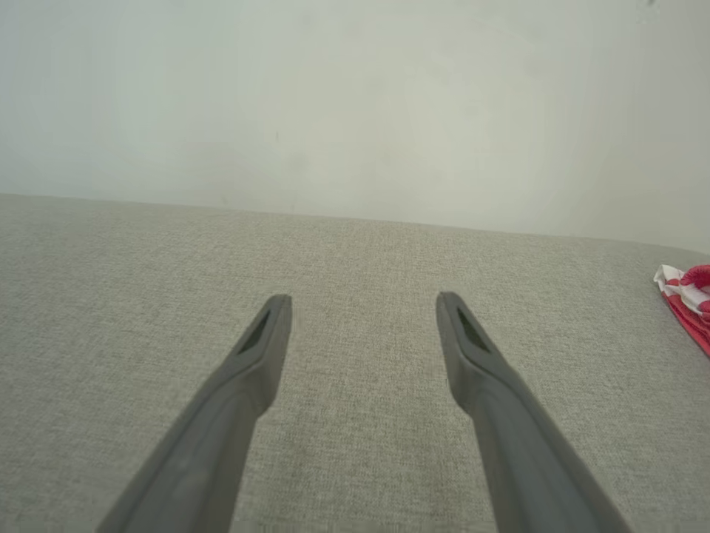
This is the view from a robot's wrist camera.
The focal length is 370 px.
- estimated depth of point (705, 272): 220 millimetres
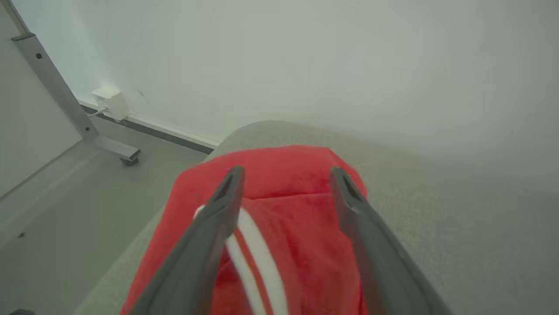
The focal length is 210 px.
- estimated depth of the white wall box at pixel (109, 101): 697 millimetres
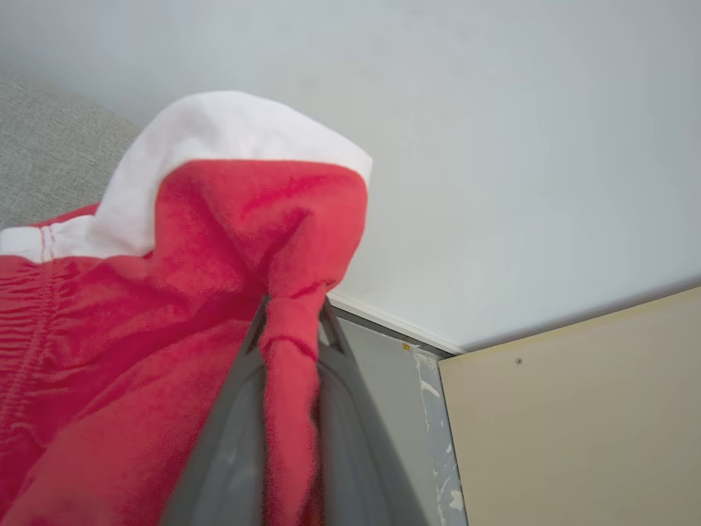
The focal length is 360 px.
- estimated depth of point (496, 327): 749 millimetres
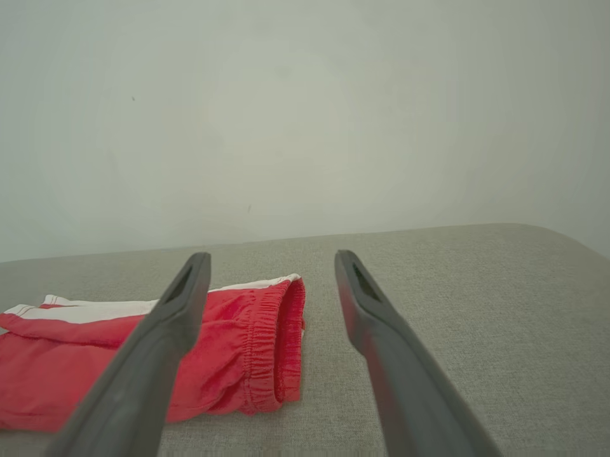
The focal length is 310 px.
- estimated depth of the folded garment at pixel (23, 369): 226 millimetres
